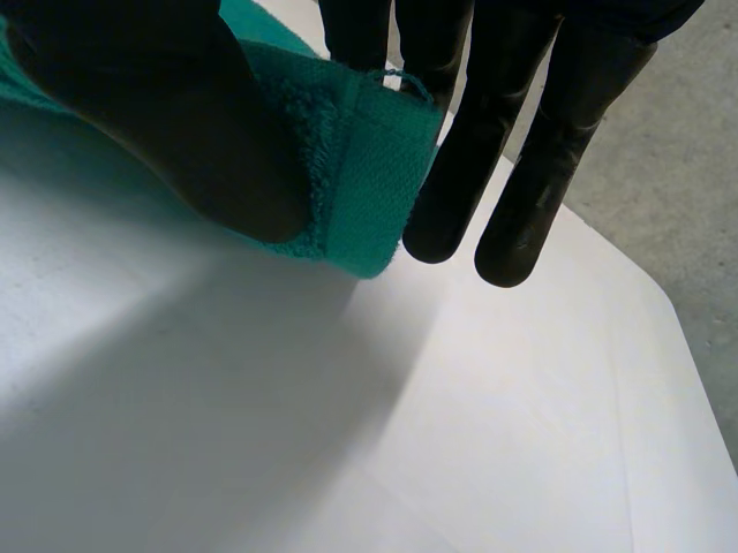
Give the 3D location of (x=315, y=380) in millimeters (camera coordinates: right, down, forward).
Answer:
(-18, 39, 166)

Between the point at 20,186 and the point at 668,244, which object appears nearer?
the point at 20,186

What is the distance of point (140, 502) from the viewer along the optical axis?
4.39 inches

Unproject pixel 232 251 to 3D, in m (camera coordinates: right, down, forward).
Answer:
(-0.053, -0.008, 0.183)

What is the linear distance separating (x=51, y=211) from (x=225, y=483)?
0.340 ft

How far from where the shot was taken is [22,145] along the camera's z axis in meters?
0.157

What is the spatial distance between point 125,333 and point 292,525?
7.4cm

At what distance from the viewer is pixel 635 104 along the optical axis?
21.33 inches

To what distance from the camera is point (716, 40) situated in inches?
19.26

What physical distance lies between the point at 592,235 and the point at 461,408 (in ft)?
1.522

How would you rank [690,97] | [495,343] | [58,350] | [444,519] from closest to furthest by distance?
[58,350], [444,519], [495,343], [690,97]

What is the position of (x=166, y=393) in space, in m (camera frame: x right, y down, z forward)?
(-0.057, 0.035, 0.131)

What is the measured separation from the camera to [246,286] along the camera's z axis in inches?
6.90

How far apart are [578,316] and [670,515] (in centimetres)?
15.0

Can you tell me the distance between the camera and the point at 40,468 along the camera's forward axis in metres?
0.105

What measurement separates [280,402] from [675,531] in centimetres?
22.9

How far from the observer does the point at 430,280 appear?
264 mm

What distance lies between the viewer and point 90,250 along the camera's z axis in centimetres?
14.6

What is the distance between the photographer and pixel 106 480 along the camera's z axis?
0.362 ft

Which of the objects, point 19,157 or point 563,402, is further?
point 563,402

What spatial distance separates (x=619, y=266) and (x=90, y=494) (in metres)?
0.584

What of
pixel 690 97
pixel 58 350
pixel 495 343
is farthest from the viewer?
pixel 690 97

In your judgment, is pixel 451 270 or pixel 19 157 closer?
pixel 19 157
